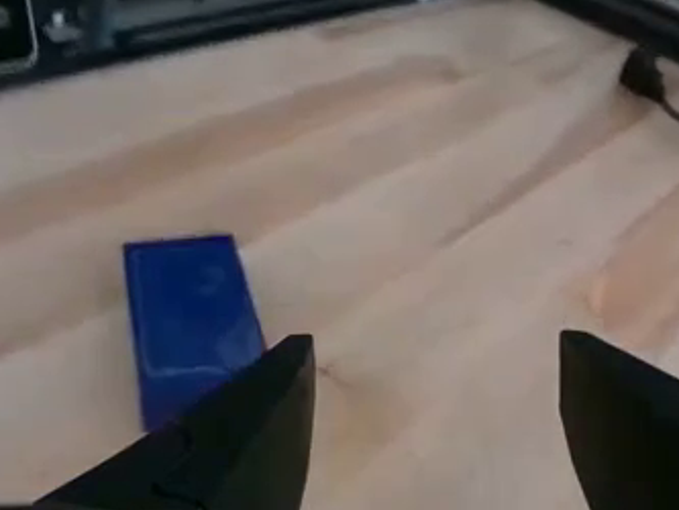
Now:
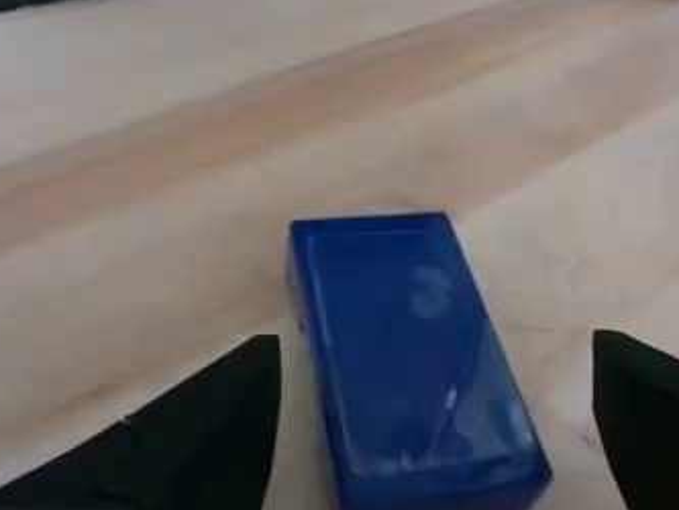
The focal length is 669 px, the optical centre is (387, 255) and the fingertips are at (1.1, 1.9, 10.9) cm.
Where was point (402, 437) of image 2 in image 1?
[181, 357]
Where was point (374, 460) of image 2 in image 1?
[161, 368]
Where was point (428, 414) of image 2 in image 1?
[200, 345]
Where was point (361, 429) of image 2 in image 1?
[155, 353]
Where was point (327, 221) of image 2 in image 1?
[148, 243]
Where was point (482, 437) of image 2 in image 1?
[230, 355]
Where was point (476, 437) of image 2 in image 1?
[226, 356]
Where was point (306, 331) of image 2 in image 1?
[128, 307]
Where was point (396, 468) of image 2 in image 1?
[175, 372]
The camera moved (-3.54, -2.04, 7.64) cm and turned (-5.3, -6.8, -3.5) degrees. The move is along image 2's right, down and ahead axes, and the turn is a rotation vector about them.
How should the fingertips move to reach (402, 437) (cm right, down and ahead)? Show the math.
Match in image 1: (181, 357)
Lens distortion: small
With the camera's turn undone = (181, 357) rotated by (5.3, 6.8, 3.5) degrees = (263, 282)
Parallax in y = 282 - 437 = -155 px
Pixels from centre = 282 - 255 = 27 px
Depth = (focal length · move down - pixels from centre · move ahead) / parallax = (669 · (-2.04) - 27 · 7.64) / (-155) = (-1364.76 - 206.28) / (-155) = -1571.04 / (-155) = 10.1 cm
Right of the camera = (x - centre x) · depth / focal length = (402 - 387) · 10.1 / 669 = 0.2 cm
Down from the camera = (y - centre y) · depth / focal length = (437 - 255) · 10.1 / 669 = 2.7 cm
Offset = (right, down, depth) - fingertips = (0.2, 2.7, 10.1) - (1.1, 1.9, 10.9) = (-0.9, 0.8, -0.8) cm
Between the fingers? yes
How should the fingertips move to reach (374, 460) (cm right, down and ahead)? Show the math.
Match in image 1: (161, 368)
Lens distortion: small
With the camera's turn undone = (161, 368) rotated by (5.3, 6.8, 3.5) degrees = (244, 292)
Parallax in y = 292 - 460 = -168 px
Pixels from centre = 292 - 255 = 37 px
Depth = (focal length · move down - pixels from centre · move ahead) / parallax = (669 · (-2.04) - 37 · 7.64) / (-168) = (-1364.76 - 282.68) / (-168) = -1647.44 / (-168) = 9.8 cm
Right of the camera = (x - centre x) · depth / focal length = (374 - 387) · 9.8 / 669 = -0.2 cm
Down from the camera = (y - centre y) · depth / focal length = (460 - 255) · 9.8 / 669 = 3.0 cm
Offset = (right, down, depth) - fingertips = (-0.2, 3.0, 9.8) - (1.1, 1.9, 10.9) = (-1.3, 1.1, -1.1) cm
Between the fingers? yes
